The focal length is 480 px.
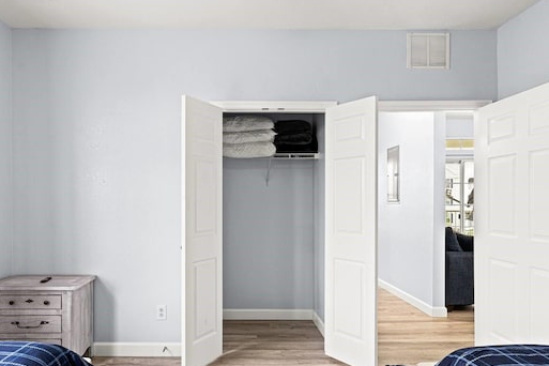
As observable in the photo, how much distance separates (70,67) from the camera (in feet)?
12.9

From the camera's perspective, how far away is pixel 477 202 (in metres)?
3.79

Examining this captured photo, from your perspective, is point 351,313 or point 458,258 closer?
point 351,313

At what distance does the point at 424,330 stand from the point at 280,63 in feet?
9.71

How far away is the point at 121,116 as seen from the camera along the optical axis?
394cm

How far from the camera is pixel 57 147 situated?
3.92 m

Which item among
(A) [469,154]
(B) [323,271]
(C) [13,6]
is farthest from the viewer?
(A) [469,154]

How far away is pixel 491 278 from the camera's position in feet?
11.7

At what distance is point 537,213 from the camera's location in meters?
3.09

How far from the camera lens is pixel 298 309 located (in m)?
5.22

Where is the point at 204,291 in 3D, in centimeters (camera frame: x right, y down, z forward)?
(-54, 84, 373)

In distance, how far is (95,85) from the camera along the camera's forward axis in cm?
394

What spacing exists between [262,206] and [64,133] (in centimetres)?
217

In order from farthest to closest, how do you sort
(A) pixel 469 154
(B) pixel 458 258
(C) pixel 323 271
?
(A) pixel 469 154 > (B) pixel 458 258 > (C) pixel 323 271

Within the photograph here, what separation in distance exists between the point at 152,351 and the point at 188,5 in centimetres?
270

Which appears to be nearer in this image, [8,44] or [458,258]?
[8,44]

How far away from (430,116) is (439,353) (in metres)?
2.81

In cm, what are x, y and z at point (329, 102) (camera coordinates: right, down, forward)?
(45, -66, 401)

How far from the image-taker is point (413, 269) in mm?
6023

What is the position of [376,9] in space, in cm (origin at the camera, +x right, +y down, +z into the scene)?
(75, -128, 361)

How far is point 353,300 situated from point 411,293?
2573 millimetres

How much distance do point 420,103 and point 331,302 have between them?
1.79 metres
